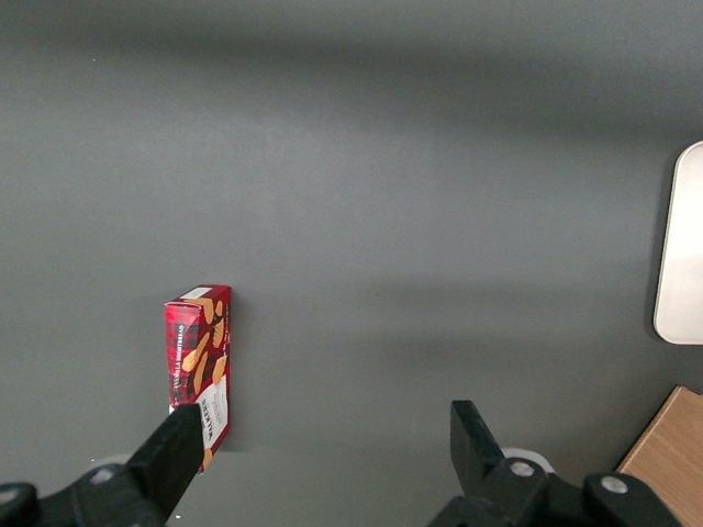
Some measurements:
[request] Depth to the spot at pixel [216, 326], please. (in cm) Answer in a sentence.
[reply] The spot at pixel [216, 326] lies at roughly 51 centimetres from the camera.
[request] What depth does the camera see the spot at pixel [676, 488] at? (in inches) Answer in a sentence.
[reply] The z-distance from the camera to the spot at pixel [676, 488] is 20 inches.
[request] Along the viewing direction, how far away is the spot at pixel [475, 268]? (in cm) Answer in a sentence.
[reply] The range from the camera to the spot at pixel [475, 268] is 54 centimetres.
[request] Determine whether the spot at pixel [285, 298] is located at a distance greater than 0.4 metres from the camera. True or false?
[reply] true
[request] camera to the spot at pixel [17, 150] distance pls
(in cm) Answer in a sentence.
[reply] The spot at pixel [17, 150] sits 51 centimetres from the camera.
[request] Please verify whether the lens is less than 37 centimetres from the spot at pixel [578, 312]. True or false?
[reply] false
